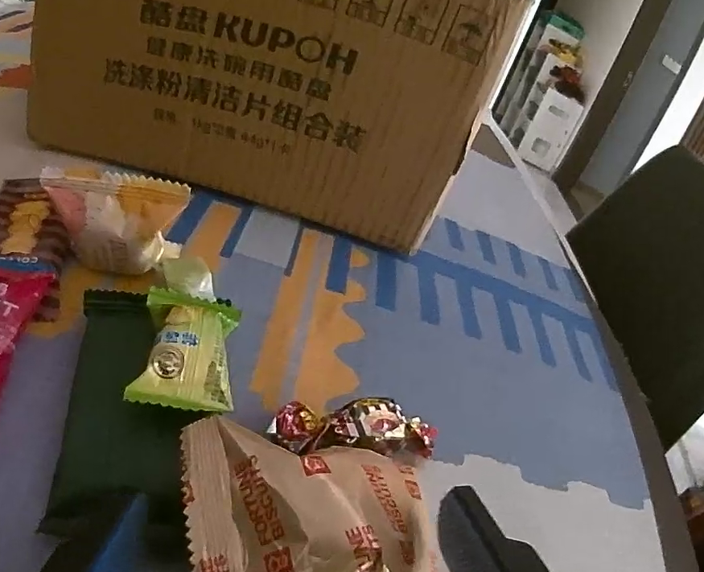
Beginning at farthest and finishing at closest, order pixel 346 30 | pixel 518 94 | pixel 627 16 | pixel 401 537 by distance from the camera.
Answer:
pixel 518 94 > pixel 627 16 > pixel 346 30 > pixel 401 537

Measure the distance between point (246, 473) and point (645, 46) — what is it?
12.392ft

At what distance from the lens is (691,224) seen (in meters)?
0.592

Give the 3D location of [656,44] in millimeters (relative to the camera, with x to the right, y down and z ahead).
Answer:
(2164, -1761, 2707)

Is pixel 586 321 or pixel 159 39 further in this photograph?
pixel 586 321

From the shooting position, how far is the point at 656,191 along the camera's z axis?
2.177ft

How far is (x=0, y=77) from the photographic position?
12.26 inches

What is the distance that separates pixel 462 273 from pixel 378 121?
0.101 m

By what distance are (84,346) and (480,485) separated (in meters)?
0.145

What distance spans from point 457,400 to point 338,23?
0.165 m

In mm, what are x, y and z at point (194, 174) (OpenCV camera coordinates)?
(-79, -59, 243)

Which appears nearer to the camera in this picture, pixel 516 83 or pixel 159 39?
pixel 159 39

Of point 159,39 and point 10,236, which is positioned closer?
point 10,236

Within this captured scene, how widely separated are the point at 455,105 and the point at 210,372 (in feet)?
0.506

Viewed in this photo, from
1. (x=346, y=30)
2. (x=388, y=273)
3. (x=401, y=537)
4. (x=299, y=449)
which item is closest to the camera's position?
(x=401, y=537)

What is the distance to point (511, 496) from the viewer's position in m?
0.166

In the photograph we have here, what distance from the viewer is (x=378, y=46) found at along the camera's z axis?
0.641ft

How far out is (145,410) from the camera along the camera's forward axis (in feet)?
0.425

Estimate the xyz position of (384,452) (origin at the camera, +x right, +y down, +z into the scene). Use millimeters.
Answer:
(10, 50, 143)

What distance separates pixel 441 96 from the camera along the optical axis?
206 mm

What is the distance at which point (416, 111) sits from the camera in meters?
0.211

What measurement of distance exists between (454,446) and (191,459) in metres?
0.105

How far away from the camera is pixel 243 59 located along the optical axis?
204mm
